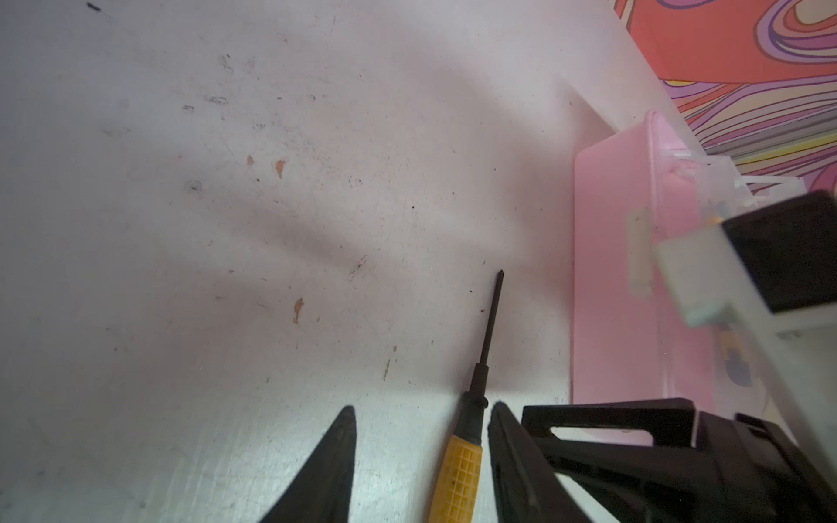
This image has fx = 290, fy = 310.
What's the move from fingertips to the black-and-yellow screwdriver, per gripper axis? Roughly is fine.
Answer: 0.02 m right; 0.08 m down; 0.03 m forward
